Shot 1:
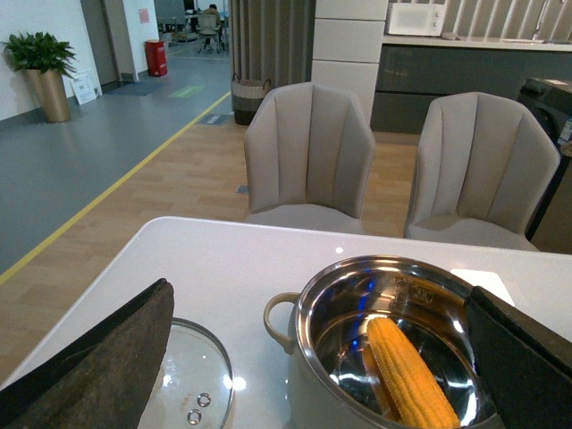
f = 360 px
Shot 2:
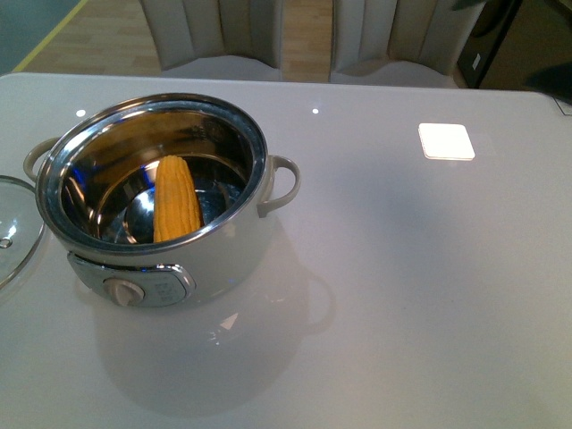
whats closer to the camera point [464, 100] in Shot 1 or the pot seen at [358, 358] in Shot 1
pot seen at [358, 358] in Shot 1
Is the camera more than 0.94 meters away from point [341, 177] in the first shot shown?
yes
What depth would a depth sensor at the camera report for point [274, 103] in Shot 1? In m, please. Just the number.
1.33
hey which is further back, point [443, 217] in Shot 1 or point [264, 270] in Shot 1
point [443, 217] in Shot 1
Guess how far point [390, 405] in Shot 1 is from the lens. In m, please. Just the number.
0.40
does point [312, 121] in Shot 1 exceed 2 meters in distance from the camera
no
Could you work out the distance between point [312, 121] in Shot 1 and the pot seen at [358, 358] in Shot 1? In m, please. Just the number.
1.07
